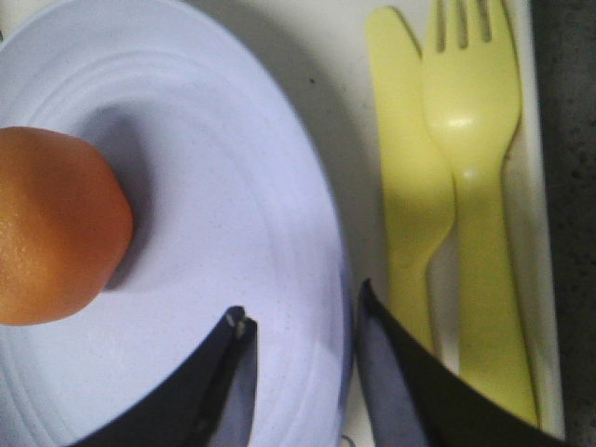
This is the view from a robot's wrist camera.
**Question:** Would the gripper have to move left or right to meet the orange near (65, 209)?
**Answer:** left

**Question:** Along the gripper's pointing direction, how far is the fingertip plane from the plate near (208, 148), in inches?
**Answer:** 2.9

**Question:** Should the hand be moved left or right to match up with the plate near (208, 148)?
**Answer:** left

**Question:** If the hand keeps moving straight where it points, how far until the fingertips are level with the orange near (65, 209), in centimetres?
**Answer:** 4.4

